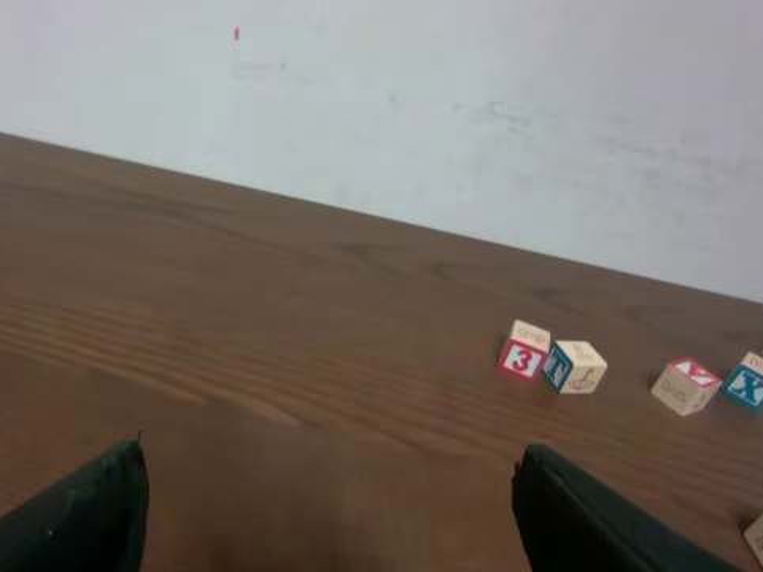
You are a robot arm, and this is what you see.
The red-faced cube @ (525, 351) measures 30 mm across.
